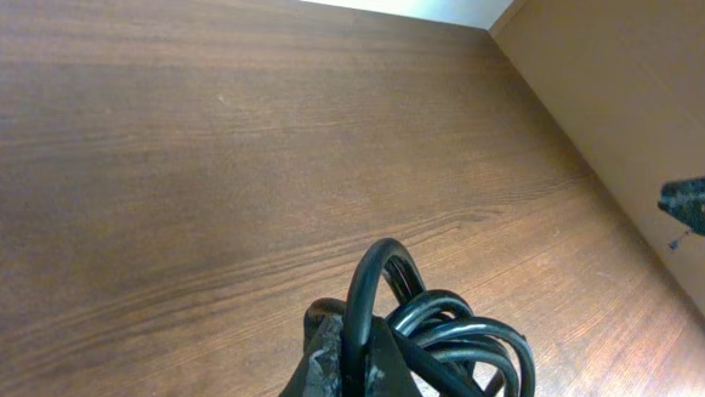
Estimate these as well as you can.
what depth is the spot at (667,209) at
0.208 metres

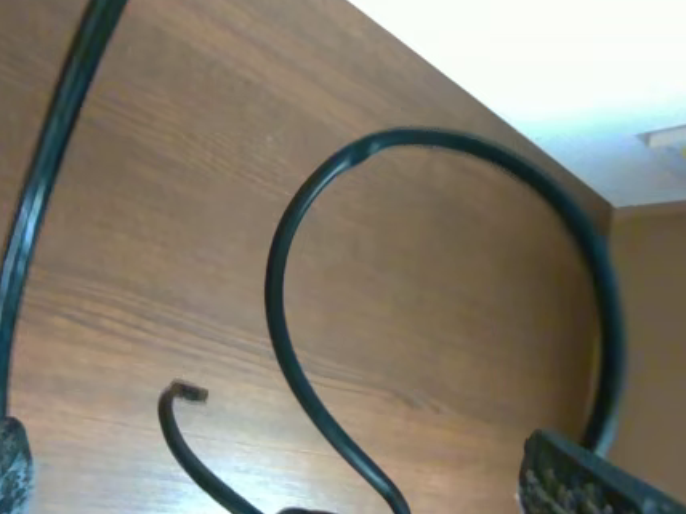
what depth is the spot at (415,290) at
0.656 metres

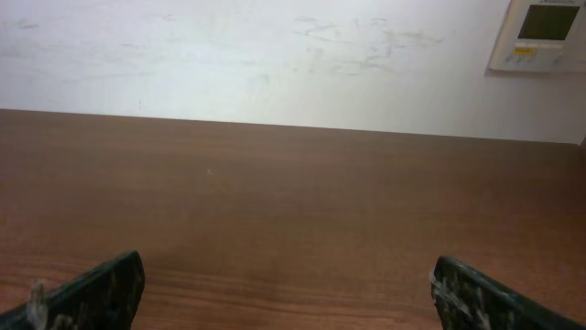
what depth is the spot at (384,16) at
0.522 metres

